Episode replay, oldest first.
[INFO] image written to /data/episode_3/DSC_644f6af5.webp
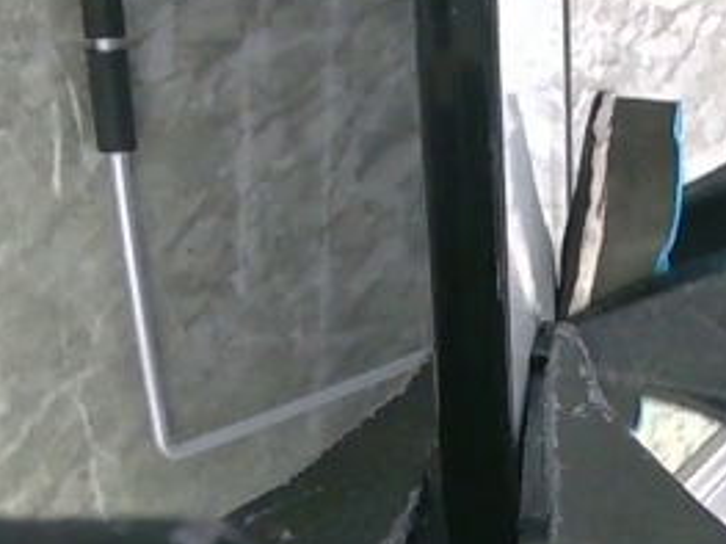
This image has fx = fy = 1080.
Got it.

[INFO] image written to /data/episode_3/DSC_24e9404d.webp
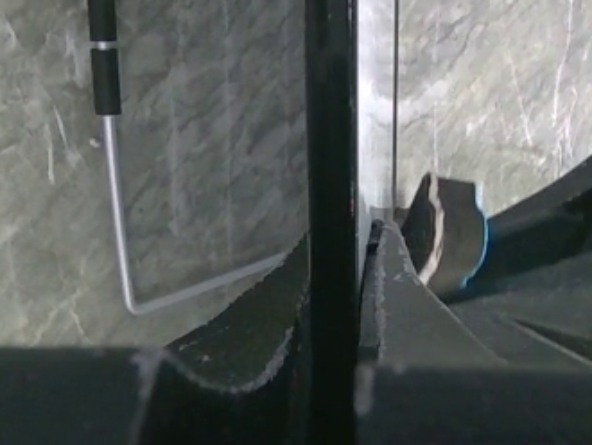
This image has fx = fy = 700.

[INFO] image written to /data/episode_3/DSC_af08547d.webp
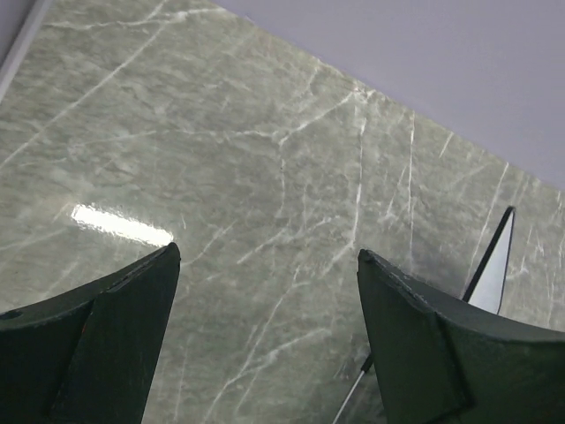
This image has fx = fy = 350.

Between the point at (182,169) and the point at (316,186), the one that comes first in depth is the point at (182,169).
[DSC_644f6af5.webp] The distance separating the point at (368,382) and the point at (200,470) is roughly 0.063 m.
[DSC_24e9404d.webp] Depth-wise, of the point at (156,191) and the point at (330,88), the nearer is the point at (330,88).
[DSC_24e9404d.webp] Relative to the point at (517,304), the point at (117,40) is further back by 0.058 m.
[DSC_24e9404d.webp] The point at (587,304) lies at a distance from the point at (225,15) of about 0.200 m.
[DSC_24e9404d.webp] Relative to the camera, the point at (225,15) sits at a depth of 0.319 m.
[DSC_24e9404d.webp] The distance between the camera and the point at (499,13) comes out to 0.443 m.
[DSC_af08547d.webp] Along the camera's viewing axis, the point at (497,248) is 0.363 m out.
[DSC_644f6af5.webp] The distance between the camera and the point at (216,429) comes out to 0.343 m.
